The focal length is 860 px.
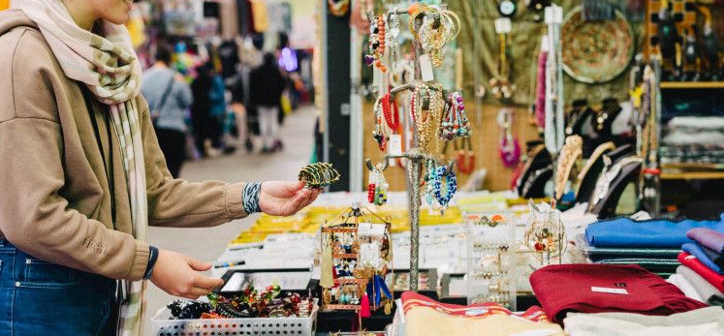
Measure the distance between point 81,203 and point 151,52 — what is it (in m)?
12.4

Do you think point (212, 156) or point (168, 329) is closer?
point (168, 329)

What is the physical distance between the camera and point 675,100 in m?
5.71

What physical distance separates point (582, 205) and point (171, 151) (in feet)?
19.7

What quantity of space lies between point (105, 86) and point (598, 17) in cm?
436

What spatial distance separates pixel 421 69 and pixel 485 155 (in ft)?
11.9

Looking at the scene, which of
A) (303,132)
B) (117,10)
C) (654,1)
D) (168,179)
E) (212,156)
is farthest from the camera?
(303,132)

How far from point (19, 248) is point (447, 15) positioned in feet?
3.77

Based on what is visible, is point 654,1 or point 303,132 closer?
point 654,1

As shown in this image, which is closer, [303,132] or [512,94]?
[512,94]

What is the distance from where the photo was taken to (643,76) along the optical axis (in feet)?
17.1

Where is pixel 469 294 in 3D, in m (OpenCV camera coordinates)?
(0.28, 0.33, 2.26)

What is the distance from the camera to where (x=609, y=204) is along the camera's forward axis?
10.9ft

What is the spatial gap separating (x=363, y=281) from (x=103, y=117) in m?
0.78

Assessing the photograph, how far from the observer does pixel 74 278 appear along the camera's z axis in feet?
6.13

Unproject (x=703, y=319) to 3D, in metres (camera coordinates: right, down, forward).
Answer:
(0.61, 0.27, 1.52)

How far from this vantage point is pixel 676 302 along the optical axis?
1.63 m

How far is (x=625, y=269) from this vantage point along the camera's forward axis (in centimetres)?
186

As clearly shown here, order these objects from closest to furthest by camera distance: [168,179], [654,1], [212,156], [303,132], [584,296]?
[584,296]
[168,179]
[654,1]
[212,156]
[303,132]

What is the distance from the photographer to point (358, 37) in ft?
18.3

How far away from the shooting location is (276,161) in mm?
12677

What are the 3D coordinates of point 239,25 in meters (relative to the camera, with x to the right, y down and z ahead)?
(-2.06, -2.42, 14.70)

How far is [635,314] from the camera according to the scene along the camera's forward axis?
5.09ft
